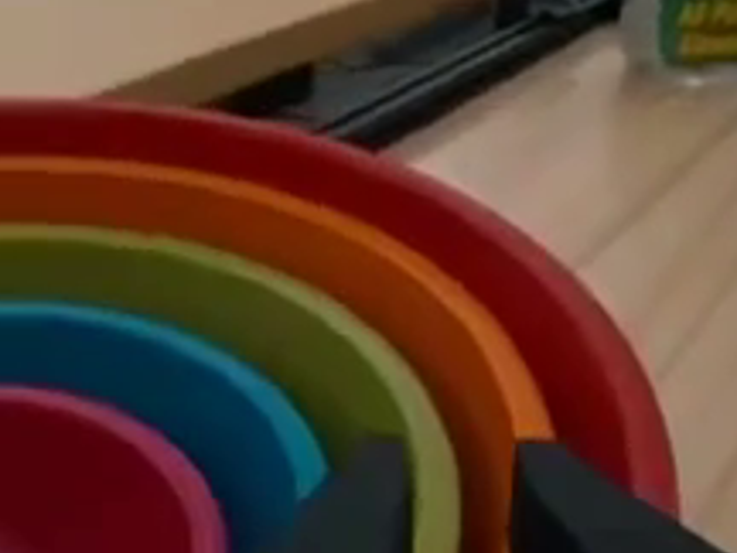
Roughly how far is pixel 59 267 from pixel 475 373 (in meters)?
0.12

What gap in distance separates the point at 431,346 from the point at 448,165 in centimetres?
33.0

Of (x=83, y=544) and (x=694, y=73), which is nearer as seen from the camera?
(x=83, y=544)

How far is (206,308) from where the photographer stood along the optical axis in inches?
10.30

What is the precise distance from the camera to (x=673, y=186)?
52.9cm

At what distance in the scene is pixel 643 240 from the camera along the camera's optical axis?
48.0 centimetres

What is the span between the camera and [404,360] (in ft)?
0.76

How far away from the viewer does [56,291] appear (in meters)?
0.28

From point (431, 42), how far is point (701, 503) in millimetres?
449

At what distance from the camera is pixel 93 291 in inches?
10.76

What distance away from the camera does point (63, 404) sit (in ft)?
0.79

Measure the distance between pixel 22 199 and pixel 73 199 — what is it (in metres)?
0.01

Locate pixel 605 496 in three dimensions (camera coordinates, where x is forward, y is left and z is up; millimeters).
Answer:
(90, -19, -18)

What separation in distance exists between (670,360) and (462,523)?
0.22 metres

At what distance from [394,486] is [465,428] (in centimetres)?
11.8

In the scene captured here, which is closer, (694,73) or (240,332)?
(240,332)

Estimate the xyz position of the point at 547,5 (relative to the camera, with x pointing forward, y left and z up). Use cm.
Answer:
(73.9, -11.9, 18.0)

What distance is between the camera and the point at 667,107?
0.62 m

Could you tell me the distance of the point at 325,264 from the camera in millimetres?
256

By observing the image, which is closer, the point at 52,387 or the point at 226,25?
the point at 52,387

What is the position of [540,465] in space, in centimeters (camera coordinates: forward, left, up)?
(9.8, -1.5, -1.7)
